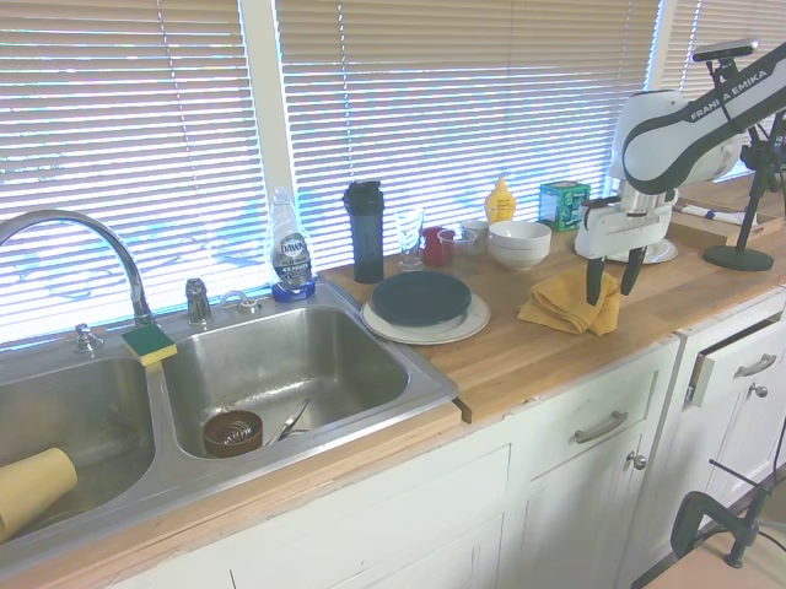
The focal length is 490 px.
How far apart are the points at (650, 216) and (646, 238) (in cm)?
3.9
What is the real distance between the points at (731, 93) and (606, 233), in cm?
26.8
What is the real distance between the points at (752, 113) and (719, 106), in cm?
3.6
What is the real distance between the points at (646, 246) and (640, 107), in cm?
25.5
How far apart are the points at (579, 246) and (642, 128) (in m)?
0.210
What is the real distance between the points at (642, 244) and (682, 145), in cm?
28.2
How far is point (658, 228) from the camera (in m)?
0.863
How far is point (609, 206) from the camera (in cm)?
79.8
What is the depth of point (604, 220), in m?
0.782
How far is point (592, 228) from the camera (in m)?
0.782
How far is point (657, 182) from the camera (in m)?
0.653
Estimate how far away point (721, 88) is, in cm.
57.9
